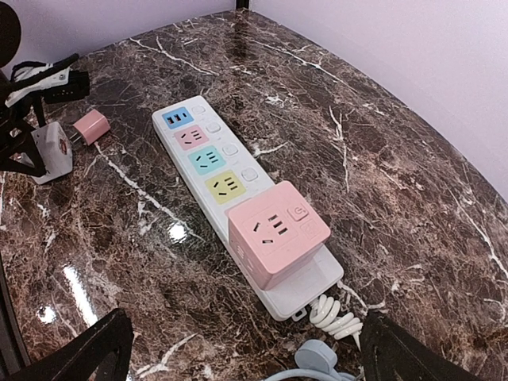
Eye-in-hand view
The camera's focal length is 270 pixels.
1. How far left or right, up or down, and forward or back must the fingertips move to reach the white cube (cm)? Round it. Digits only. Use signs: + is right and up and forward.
-24, +1, +21
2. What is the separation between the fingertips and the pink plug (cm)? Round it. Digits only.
35
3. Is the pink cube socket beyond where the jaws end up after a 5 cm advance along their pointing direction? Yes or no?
Yes
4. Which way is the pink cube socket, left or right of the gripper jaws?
right
